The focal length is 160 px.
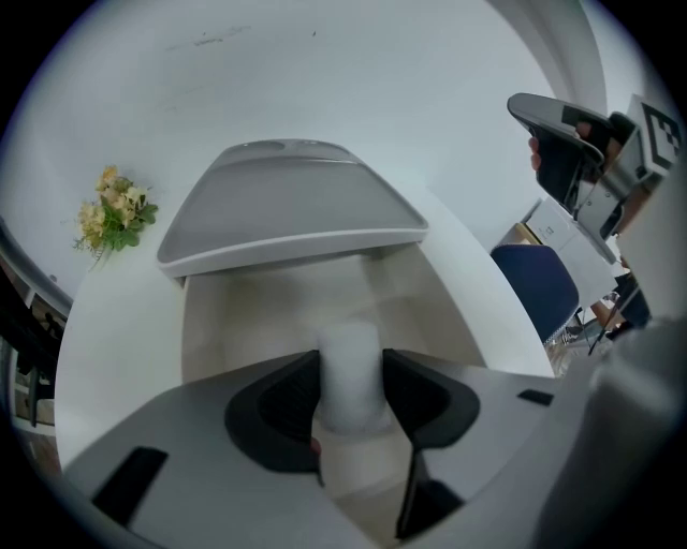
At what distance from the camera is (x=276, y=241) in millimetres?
83

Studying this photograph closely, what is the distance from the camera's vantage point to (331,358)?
89 millimetres

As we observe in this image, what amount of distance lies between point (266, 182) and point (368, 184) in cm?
9.8

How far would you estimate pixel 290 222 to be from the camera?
0.314 feet

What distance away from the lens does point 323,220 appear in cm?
10.3

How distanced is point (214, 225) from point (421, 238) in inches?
5.96

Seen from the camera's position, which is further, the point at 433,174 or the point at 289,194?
the point at 433,174

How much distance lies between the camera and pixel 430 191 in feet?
1.42

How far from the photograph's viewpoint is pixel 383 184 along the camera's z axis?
0.16 metres

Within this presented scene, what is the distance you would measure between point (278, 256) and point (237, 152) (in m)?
0.20

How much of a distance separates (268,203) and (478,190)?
703 mm

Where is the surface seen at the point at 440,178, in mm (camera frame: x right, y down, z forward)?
(283, -285, 402)

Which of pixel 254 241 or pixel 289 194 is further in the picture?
pixel 289 194

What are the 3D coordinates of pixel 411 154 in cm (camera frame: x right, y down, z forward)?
(16.4, -29.6, 33.3)

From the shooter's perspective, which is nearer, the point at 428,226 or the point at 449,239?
the point at 428,226

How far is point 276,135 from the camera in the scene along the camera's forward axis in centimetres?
24.0

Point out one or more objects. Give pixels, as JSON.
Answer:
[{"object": "white cylinder", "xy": [350, 346]}]

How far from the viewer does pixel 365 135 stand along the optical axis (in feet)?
0.92
